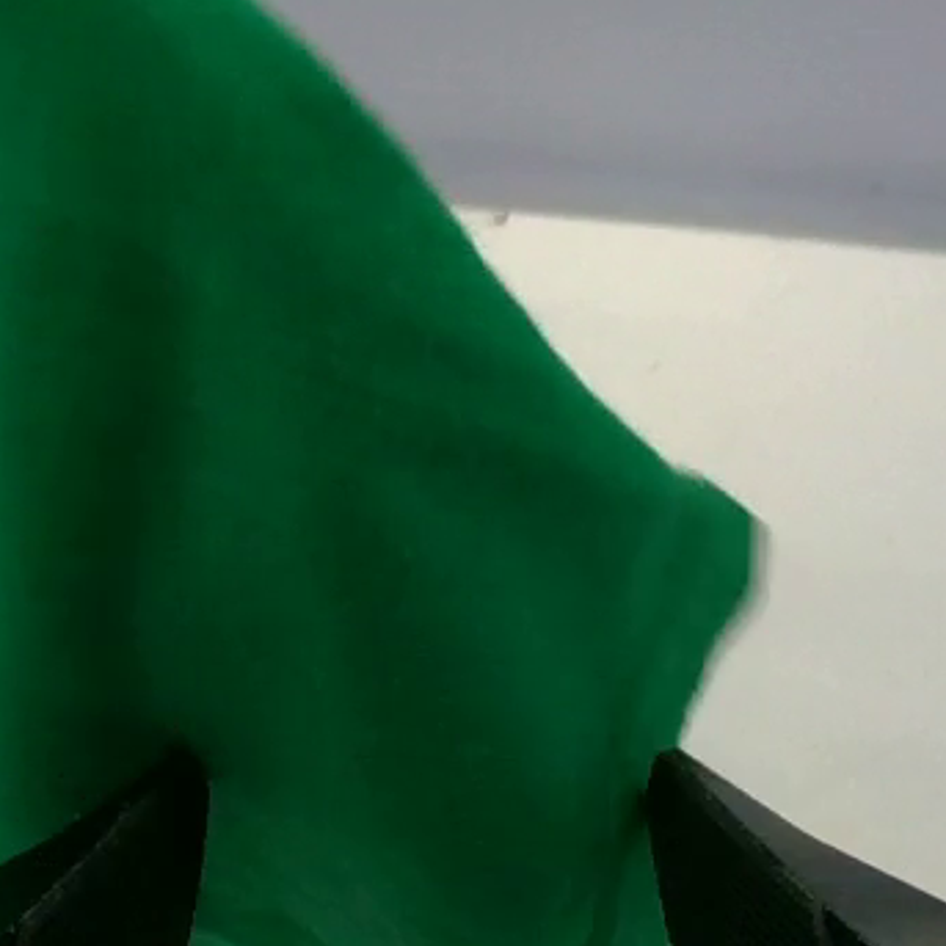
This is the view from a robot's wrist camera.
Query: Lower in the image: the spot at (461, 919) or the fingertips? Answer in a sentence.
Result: In the image, the spot at (461, 919) appears lower than the fingertips.
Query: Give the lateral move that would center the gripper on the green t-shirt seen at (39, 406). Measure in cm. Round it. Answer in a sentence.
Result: The off-center distance of the green t-shirt seen at (39, 406) from the gripper centerline is 4 cm left.
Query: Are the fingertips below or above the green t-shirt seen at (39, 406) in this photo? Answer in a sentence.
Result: In the photo, the fingertips are below the green t-shirt seen at (39, 406).
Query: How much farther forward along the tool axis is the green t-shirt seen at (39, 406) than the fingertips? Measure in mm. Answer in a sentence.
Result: Ignoring sideways offset, the green t-shirt seen at (39, 406) is ahead of the fingertips along the gripper's axis by 14 mm.
